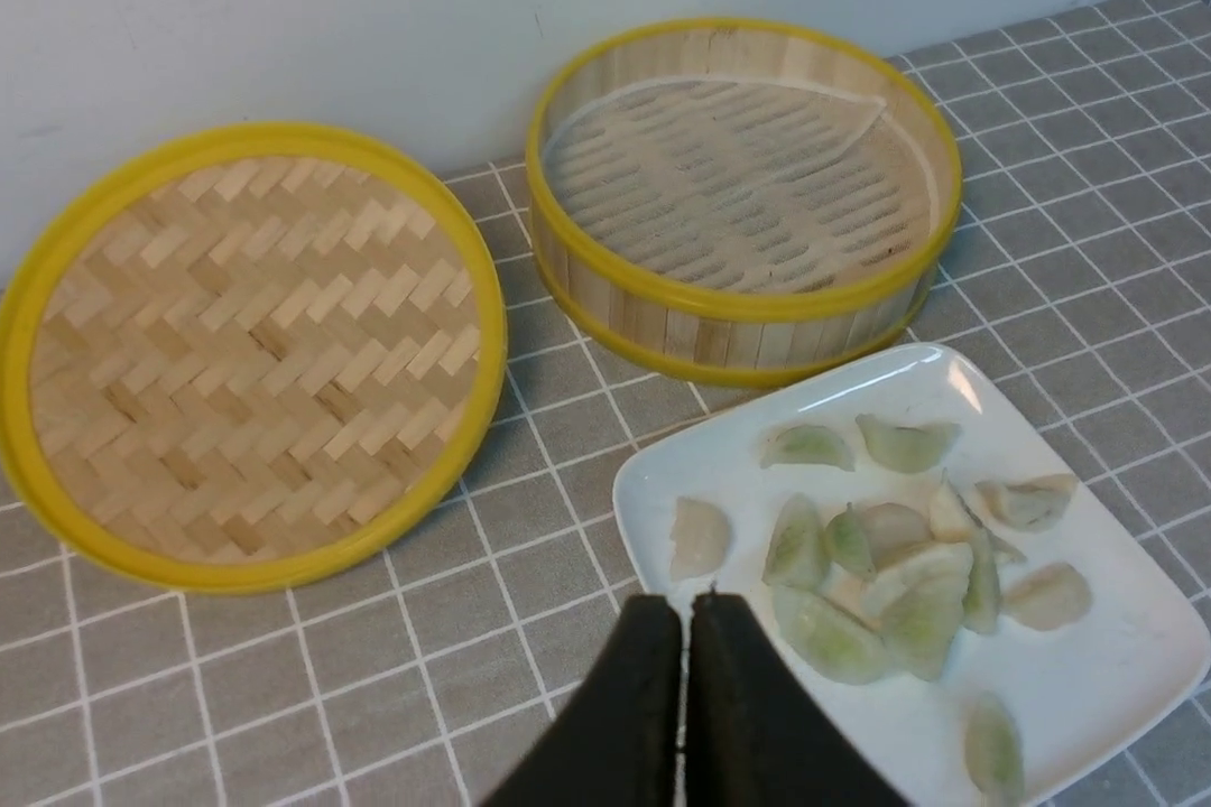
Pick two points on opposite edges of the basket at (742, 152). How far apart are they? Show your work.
True size ~ 24.9 cm
Edge pixels: (533, 202), (959, 202)
Size in pixels = 959 - 533 = 426 px
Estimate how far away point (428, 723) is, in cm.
46.3
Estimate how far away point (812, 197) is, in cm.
64.6
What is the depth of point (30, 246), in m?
0.597
